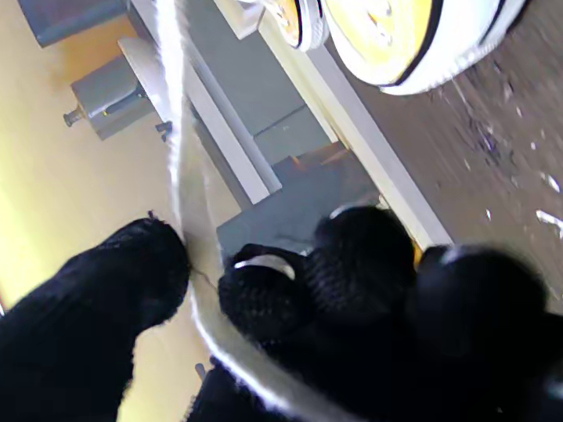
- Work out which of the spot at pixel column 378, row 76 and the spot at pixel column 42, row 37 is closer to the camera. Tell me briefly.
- Going with the spot at pixel column 378, row 76.
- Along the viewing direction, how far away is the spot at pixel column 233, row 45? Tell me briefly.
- That's 22.7 inches.
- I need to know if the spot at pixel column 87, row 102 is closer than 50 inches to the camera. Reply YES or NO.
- YES
